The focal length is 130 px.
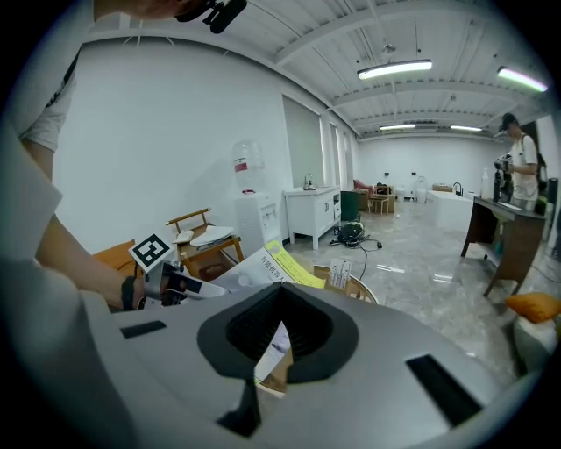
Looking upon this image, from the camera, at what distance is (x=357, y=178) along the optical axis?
4891 mm

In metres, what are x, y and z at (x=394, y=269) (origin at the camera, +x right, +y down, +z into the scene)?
(1.167, 0.528, 1.087)

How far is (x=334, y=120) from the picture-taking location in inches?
126.84

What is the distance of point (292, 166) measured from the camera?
2142 millimetres

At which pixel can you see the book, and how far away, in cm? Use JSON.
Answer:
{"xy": [262, 262], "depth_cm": 29.9}

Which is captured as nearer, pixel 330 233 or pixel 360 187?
pixel 330 233

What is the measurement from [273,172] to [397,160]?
5159mm

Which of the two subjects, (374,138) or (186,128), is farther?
(374,138)

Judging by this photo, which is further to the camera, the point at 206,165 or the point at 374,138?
the point at 374,138

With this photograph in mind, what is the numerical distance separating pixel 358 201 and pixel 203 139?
2739mm

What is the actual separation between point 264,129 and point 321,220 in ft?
4.772

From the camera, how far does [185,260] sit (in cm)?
44.8

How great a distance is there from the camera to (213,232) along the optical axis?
2.149 ft

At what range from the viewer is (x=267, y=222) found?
116.6 cm

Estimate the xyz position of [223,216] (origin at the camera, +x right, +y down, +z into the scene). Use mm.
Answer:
(-605, -29, 1302)

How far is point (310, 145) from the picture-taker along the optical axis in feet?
8.430

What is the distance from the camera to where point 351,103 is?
267.6 centimetres

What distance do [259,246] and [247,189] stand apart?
1.702ft
